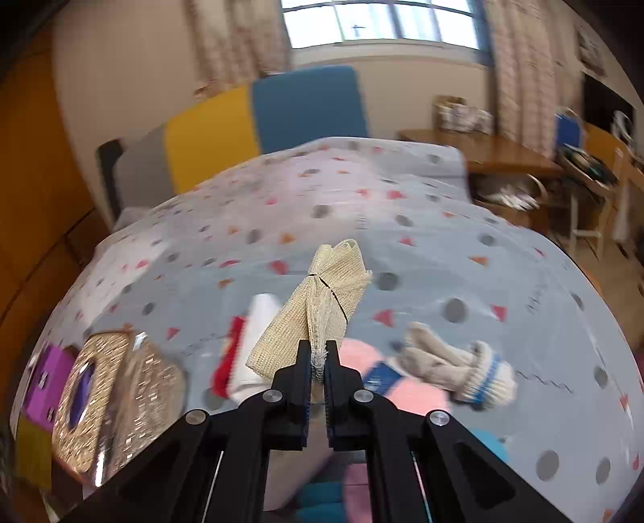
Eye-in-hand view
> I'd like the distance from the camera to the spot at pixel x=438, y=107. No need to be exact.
Estimated at 83 centimetres.
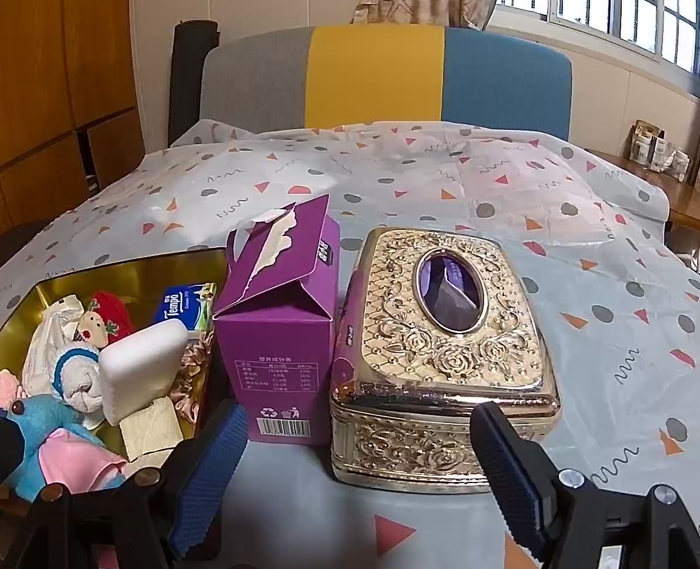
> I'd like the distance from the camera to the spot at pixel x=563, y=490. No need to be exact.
Estimated at 6 centimetres.
